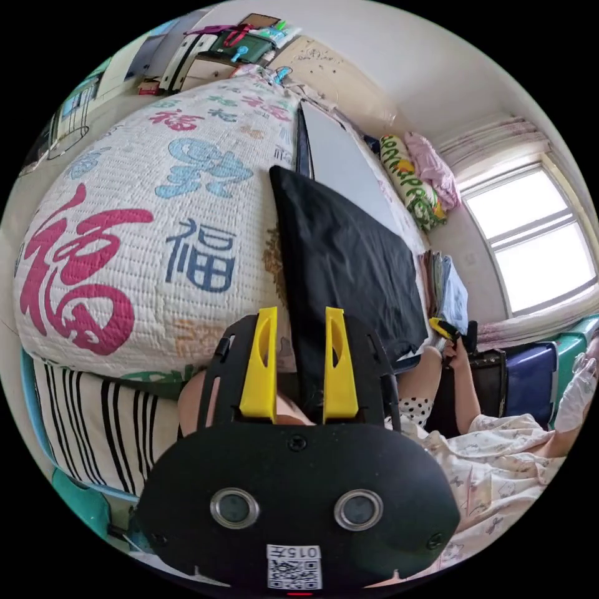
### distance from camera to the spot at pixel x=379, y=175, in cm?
140.8

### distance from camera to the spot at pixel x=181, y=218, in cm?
25.7

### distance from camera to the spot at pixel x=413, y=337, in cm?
69.3

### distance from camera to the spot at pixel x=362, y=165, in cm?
100.8

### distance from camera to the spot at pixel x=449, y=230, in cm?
189.7

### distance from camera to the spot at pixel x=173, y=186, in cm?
25.3

